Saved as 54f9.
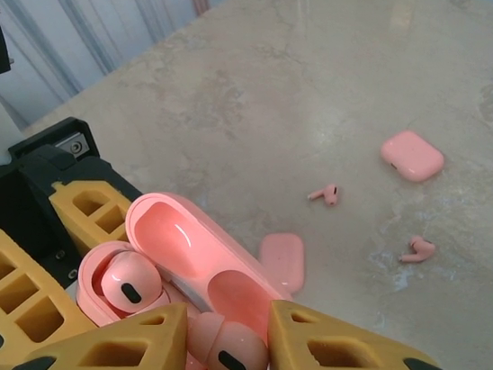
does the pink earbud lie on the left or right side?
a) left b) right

a)

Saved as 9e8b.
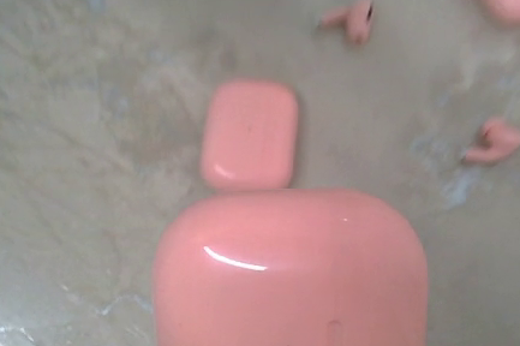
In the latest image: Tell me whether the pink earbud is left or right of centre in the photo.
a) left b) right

b)

